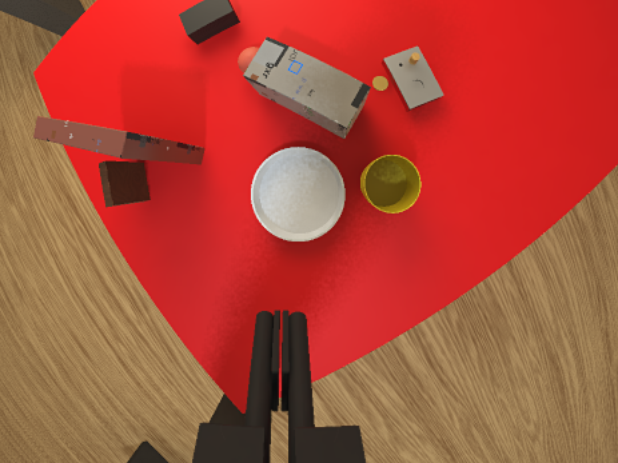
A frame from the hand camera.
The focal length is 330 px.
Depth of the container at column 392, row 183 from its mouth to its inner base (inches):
2.5 in
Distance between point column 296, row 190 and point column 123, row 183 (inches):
9.1 in
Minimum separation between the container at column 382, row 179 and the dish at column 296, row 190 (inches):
0.8 in
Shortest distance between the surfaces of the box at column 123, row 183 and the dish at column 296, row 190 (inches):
6.4 in
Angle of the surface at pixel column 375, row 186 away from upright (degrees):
90°
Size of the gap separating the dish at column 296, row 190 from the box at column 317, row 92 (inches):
1.3 in
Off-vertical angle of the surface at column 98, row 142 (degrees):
90°
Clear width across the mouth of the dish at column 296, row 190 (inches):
4.5 in
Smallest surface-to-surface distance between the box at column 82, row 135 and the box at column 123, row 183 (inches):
0.6 in
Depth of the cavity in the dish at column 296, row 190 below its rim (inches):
0.7 in
